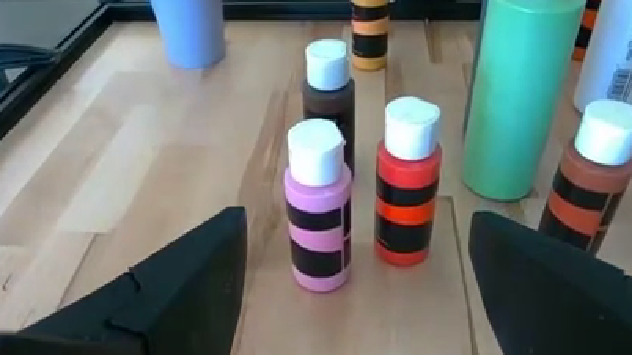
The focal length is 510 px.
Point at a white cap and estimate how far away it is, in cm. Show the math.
Pixel: (612, 128)
Opposite edges: (595, 162), (622, 102)
Apparent size = √((622 − 595)² + (162 − 102)²) = 66 px
Physical size ≈ 3.3 cm
Distance from the camera = focal length × physical size ÷ apparent size = 510 × 3.3 ÷ 66 = 25.5 cm
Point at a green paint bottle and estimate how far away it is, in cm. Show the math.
Pixel: (535, 3)
Opposite edges: (479, 54), (565, 76)
Apparent size = √((565 − 479)² + (76 − 54)²) = 89 px
Physical size ≈ 4.7 cm
Distance from the camera = focal length × physical size ÷ apparent size = 510 × 4.7 ÷ 89 = 26.9 cm
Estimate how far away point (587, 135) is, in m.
0.245
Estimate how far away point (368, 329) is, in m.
0.268
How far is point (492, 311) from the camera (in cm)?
9.6
